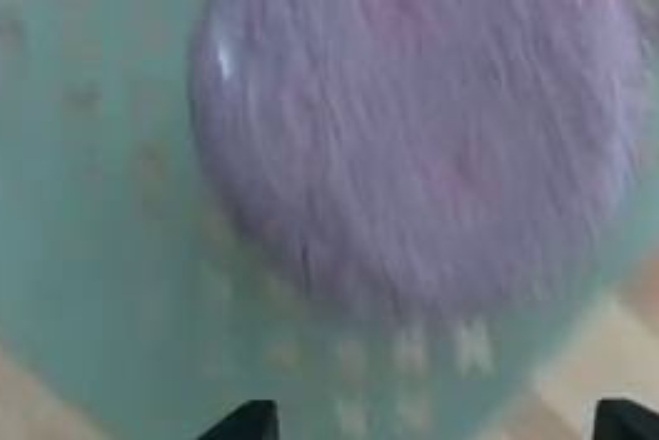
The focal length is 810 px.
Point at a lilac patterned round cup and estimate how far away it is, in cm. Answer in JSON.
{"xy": [418, 76], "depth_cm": 10.3}
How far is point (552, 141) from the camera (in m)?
0.105
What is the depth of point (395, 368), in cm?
14.3
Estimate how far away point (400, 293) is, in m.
0.104
